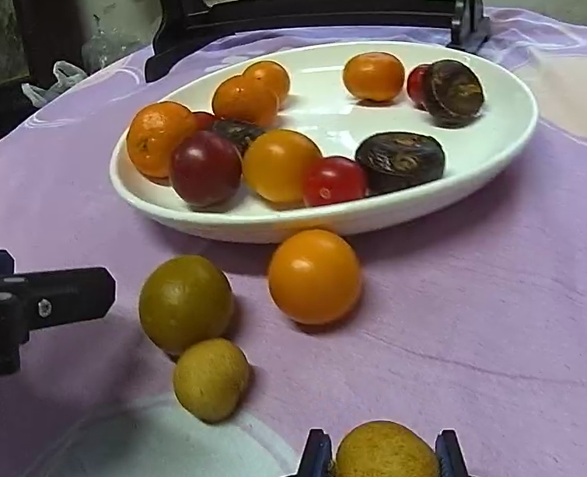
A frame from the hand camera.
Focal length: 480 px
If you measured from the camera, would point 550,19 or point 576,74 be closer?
point 576,74
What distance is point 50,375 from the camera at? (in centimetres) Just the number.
19.5
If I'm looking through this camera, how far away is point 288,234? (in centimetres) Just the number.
19.2
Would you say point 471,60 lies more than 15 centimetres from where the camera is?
yes
